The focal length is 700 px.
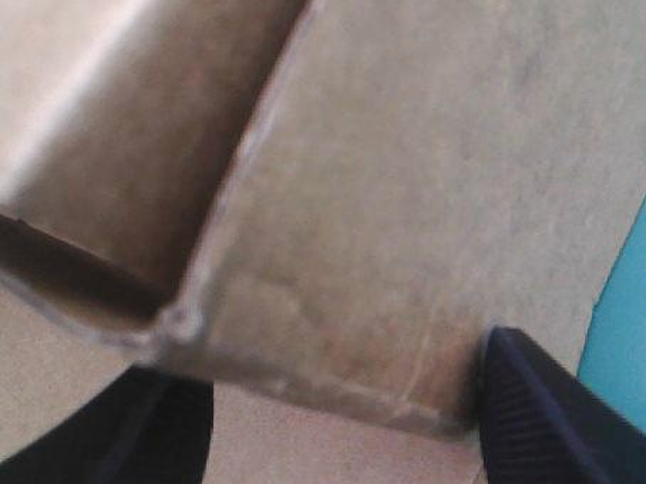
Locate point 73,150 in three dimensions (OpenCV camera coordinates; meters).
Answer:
(-0.020, -0.007, 0.057)

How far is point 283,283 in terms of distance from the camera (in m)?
0.072

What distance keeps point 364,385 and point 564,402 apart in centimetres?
2.6

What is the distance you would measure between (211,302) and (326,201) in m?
0.017

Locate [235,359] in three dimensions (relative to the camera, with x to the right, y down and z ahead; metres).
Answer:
(-0.009, 0.012, 0.071)

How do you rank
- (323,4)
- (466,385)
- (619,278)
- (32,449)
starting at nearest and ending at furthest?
(323,4), (32,449), (466,385), (619,278)

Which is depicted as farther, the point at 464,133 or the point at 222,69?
the point at 464,133

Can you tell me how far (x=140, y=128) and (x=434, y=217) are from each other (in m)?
0.045

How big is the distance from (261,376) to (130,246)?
0.82 inches

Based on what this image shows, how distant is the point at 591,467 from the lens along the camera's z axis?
0.079 metres

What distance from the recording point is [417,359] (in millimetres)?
104

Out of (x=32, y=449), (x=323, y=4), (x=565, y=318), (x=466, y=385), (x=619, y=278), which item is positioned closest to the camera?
(x=323, y=4)

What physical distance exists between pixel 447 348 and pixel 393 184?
0.129 ft

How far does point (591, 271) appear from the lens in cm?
18.0

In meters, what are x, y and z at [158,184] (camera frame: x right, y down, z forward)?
(-0.015, -0.005, 0.065)

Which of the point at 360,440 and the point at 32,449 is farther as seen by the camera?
the point at 360,440

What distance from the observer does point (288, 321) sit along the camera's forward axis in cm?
7.5

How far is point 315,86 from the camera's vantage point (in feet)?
0.216

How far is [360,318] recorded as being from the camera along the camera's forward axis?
0.086 meters

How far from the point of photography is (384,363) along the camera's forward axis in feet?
0.314

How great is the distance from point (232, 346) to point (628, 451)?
0.048 m

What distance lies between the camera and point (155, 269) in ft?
0.223

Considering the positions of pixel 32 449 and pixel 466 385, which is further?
pixel 466 385
